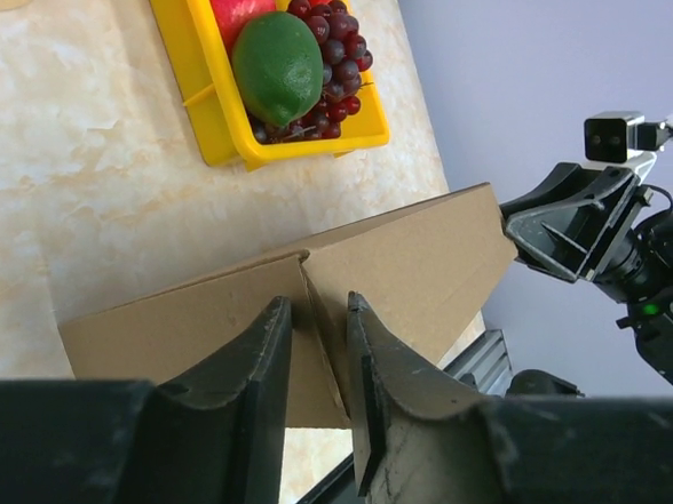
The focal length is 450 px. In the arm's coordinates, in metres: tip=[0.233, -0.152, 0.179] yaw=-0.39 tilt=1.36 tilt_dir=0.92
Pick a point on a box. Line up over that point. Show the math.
Box: at (427, 261)
Where the gripper would land: (315, 305)
Offset right in the image: about 0.079 m
Offset up in the image: about 0.036 m
Image right, in the arm's axes = (cos(yaw), sin(yaw)) = (cos(-0.39), sin(-0.39)) = (0.925, -0.380)
Image up, in the arm's axes = (-sin(yaw), cos(yaw)) = (0.380, 0.925)
Move = offset right * image right + offset up * image up = 0.079 * (0.925, -0.380) + 0.036 * (0.380, 0.925) = (0.087, 0.003) m
New position = tip + move = (0.233, -0.152) + (0.087, 0.003) = (0.320, -0.149) m
Length of the move = sqrt(0.087^2 + 0.003^2) = 0.087 m
Lined up before moving (within 0.02 m)? 0.087 >= 0.02, so no
